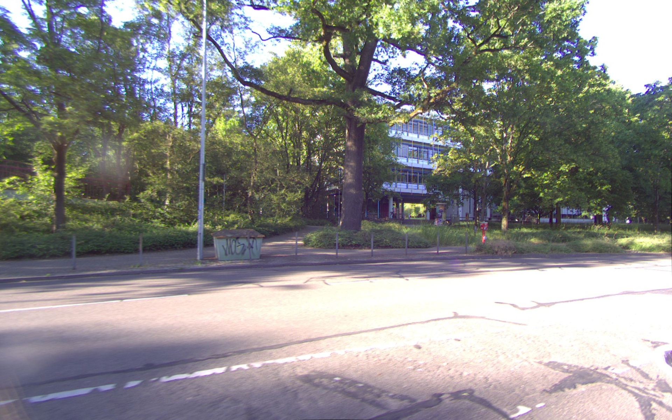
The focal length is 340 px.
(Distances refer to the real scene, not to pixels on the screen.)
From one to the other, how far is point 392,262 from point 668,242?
16.5m

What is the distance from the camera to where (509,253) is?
1505cm

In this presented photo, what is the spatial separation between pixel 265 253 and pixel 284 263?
2.01 metres

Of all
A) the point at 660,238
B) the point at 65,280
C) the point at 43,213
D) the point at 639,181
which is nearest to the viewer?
the point at 65,280

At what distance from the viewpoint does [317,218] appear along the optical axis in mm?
28108

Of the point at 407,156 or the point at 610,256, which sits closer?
the point at 610,256

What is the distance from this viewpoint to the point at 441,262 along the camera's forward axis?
11512 mm

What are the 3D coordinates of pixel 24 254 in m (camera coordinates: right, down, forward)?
(-10.01, 1.28, 10.98)

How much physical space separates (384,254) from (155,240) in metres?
8.82

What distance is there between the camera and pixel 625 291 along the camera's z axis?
682 cm

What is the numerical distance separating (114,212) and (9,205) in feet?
11.5

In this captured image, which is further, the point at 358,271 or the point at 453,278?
the point at 358,271

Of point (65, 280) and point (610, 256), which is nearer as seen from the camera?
point (65, 280)

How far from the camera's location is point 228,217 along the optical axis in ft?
57.8

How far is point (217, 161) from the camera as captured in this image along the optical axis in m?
14.8

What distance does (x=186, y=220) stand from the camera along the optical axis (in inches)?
643

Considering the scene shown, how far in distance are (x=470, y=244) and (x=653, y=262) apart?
6.18 metres

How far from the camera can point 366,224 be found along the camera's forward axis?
749 inches

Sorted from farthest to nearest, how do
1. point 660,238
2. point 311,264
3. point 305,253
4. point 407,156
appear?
1. point 407,156
2. point 660,238
3. point 305,253
4. point 311,264

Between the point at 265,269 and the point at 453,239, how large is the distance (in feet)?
40.8

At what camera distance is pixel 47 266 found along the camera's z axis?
30.0ft

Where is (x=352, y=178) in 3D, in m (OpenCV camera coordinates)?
(0.68, -1.66, 17.32)

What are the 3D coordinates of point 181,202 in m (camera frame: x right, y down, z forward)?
(-7.16, -0.43, 15.73)
